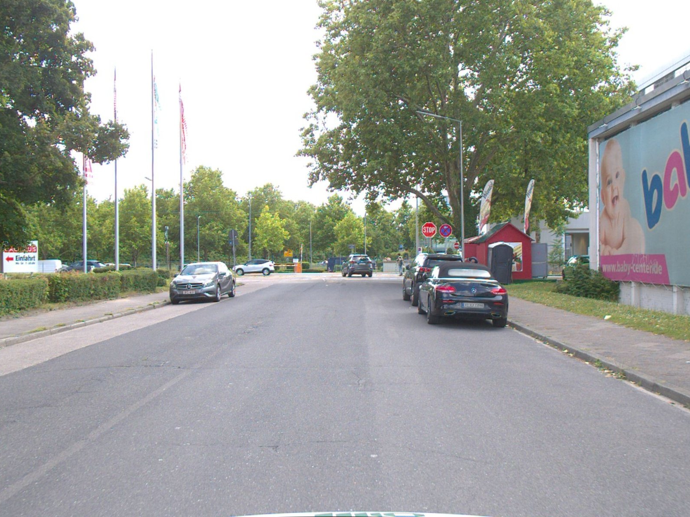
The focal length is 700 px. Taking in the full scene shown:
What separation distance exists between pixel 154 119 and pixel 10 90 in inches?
276

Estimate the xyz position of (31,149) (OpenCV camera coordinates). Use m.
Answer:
(-13.96, -4.63, 30.77)

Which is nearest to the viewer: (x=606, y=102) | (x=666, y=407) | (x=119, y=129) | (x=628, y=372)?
(x=666, y=407)

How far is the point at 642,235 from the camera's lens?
90.0 ft

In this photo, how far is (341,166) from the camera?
1909 inches

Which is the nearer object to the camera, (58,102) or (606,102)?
(58,102)

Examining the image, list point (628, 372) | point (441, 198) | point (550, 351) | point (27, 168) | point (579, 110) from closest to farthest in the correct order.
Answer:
point (628, 372) < point (550, 351) < point (27, 168) < point (579, 110) < point (441, 198)

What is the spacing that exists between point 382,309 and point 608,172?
15857 millimetres

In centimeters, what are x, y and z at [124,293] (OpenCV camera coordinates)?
(-874, 131, 2747)

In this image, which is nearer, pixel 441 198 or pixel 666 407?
pixel 666 407

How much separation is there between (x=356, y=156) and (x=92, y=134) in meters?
17.1

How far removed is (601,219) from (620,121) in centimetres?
475

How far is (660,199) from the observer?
25731mm

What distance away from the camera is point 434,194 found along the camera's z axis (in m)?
48.5

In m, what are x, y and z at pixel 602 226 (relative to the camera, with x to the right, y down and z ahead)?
(11.70, -1.39, 31.89)

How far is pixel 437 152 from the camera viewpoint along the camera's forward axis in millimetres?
44147

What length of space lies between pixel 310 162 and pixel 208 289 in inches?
986

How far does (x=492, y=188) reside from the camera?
43631mm

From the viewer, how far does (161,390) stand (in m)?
8.10

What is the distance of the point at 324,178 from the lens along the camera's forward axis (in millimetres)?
46706

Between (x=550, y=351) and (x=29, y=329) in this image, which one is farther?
(x=29, y=329)

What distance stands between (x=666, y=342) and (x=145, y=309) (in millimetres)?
15864

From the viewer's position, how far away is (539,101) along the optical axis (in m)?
38.5
